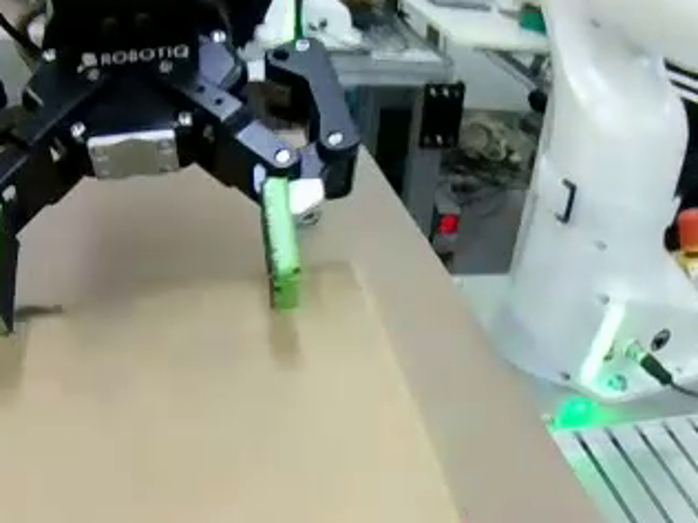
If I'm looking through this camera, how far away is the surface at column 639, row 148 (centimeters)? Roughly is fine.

59 centimeters

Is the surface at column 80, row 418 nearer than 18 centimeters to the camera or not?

no

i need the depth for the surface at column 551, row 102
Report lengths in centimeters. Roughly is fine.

63 centimeters

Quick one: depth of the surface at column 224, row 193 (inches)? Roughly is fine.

24 inches

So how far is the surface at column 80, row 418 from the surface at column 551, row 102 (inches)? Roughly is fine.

20 inches

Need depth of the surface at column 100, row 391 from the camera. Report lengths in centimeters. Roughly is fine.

25 centimeters

